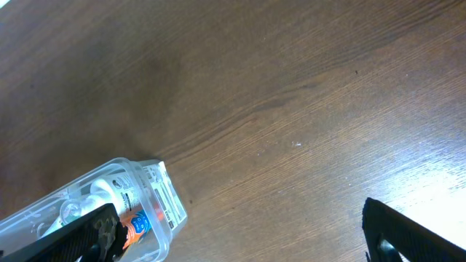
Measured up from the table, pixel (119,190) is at 3.4 inches.
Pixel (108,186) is 3.9 inches above the table.
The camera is 13.6 inches above the table.
